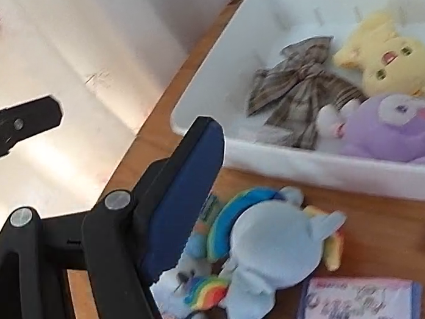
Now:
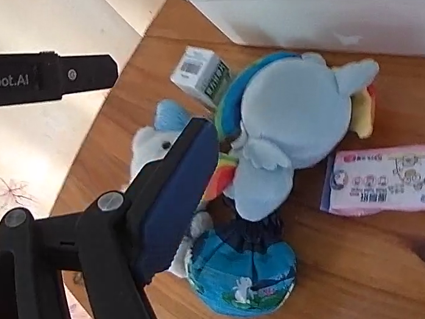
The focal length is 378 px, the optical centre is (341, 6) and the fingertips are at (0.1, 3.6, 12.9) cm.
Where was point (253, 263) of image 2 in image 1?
out of view
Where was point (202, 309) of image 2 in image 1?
out of view
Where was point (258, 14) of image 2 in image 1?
[243, 155]
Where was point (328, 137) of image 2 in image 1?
[304, 268]
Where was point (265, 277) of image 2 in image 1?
out of view
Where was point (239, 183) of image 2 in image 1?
[231, 299]
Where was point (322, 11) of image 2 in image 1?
[300, 165]
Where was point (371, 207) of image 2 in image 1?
out of view
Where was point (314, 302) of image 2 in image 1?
out of view
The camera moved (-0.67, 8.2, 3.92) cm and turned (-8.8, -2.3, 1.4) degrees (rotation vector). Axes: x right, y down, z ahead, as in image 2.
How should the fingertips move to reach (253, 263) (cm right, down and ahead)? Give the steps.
In image 1: out of view, so can't triangulate
Depth ≈ 20.2 cm
Right of the camera ≈ -5.8 cm
Down from the camera ≈ 16.9 cm
Offset = (right, down, depth) − fingertips = (-5.8, 16.9, 20.2) − (0.1, 3.6, 12.9) = (-5.9, 13.3, 7.3) cm
Is that point where the fingertips would close? no
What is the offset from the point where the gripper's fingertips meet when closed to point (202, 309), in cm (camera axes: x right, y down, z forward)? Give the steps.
In image 1: out of view, so can't triangulate
Depth ≈ 20.6 cm
Right of the camera ≈ -10.7 cm
Down from the camera ≈ 23.4 cm
Offset = (right, down, depth) − fingertips = (-10.7, 23.4, 20.6) − (0.1, 3.6, 12.9) = (-10.8, 19.8, 7.7) cm
Is that point where the fingertips would close? no
